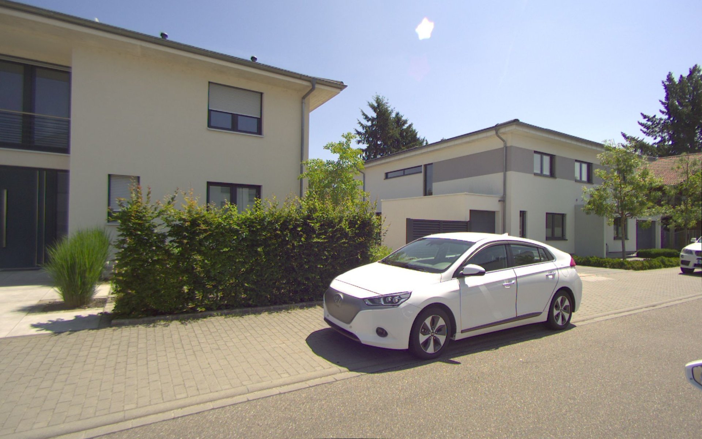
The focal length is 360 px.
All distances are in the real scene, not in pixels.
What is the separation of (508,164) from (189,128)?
14.5 m

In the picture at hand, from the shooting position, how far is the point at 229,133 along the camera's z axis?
10.9m

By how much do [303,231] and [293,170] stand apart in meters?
5.15

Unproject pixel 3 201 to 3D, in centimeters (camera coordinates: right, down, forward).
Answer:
(-880, -51, 904)

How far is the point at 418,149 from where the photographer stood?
73.7 ft

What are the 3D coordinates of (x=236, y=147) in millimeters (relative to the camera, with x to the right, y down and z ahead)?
(-3587, -2197, 10993)

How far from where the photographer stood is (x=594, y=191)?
18.8 metres

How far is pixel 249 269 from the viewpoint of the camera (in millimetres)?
6606

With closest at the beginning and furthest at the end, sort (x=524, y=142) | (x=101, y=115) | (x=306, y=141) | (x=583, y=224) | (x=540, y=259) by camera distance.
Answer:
(x=540, y=259), (x=101, y=115), (x=306, y=141), (x=524, y=142), (x=583, y=224)

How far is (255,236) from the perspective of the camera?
6673mm

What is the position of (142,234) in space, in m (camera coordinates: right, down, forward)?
(-3.46, 0.19, 5.91)

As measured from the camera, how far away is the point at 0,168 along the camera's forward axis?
358 inches

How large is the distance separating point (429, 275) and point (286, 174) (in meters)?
8.26

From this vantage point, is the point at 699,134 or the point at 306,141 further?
the point at 699,134

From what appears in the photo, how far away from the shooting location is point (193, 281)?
20.2 ft

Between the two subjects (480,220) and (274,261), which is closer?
(274,261)

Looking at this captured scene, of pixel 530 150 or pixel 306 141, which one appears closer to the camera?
pixel 306 141

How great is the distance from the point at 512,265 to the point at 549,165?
1752 centimetres

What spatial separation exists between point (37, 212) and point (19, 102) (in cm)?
274

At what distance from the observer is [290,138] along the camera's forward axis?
11.9 meters

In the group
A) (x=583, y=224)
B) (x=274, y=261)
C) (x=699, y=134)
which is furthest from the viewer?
(x=699, y=134)

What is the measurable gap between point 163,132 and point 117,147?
118 centimetres

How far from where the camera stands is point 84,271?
20.6ft
